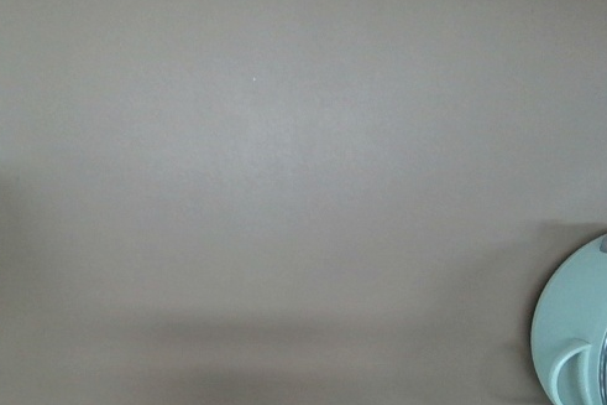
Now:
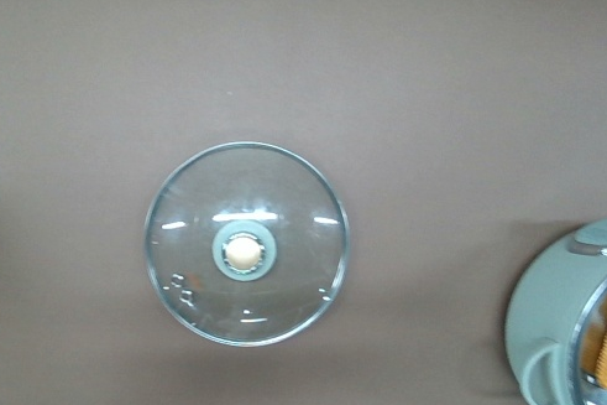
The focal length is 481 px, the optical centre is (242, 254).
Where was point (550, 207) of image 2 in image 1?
[582, 207]
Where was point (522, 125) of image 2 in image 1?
[555, 122]
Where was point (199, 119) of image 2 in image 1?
[223, 104]
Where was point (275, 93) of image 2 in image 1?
[300, 80]
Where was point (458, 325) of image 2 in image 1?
[480, 326]
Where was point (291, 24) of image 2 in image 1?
[320, 11]
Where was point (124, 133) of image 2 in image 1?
[146, 115]
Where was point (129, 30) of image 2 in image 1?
[156, 13]
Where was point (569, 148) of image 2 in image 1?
[604, 146]
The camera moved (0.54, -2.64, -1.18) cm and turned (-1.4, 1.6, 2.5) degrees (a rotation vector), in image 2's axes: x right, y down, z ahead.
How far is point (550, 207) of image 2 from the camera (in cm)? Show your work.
Match in image 1: (582, 207)
Lens distortion: small
Without the rotation = (582, 207) rotated by (1.4, -1.6, -2.5) degrees = (561, 182)
Parallax in y = 182 − 207 = -25 px
Pixels from centre = 182 − 254 = -72 px
Depth = (focal length × move down − pixels from centre × move ahead) ÷ parallax = (481 × (-2.64) − (-72) × (-1.18)) ÷ (-25) = (-1269.84 − 84.96) ÷ (-25) = -1354.8 ÷ (-25) = 54.2 cm
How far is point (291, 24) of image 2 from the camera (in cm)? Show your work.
Match in image 1: (320, 11)
Lens distortion: small
Without the rotation = (320, 11) rotated by (1.4, -1.6, -2.5) degrees = (296, -6)
Parallax in y = -6 − 24 = -30 px
Pixels from centre = -6 − 254 = -260 px
Depth = (focal length × move down − pixels from centre × move ahead) ÷ parallax = (481 × (-2.64) − (-260) × (-1.18)) ÷ (-30) = (-1269.84 − 306.8) ÷ (-30) = -1576.64 ÷ (-30) = 52.6 cm
